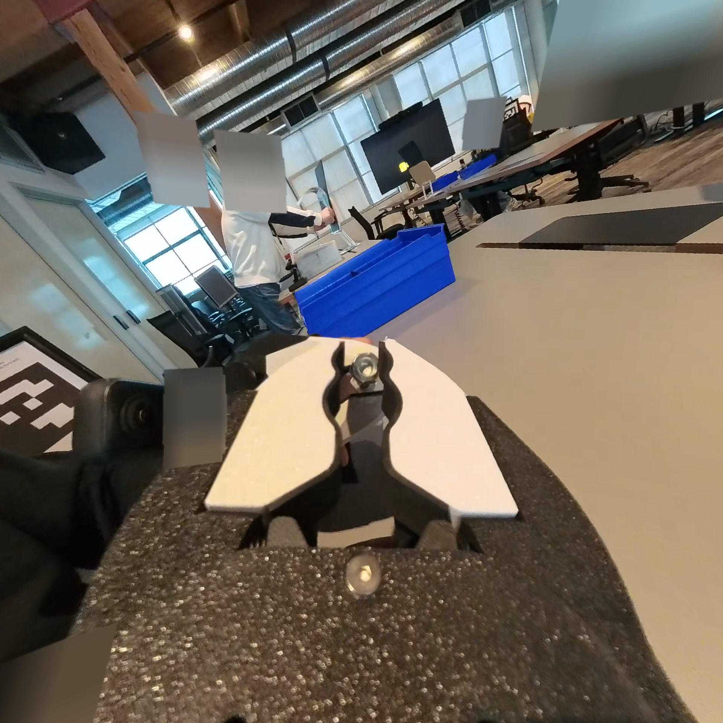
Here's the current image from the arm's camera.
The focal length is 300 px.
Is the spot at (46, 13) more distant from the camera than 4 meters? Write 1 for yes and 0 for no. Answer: 0
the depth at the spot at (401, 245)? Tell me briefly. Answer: The depth is 0.697 meters.
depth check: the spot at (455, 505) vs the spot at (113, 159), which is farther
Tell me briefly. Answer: The more distant is the spot at (113, 159).
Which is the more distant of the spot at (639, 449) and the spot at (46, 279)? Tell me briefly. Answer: It would be the spot at (46, 279).
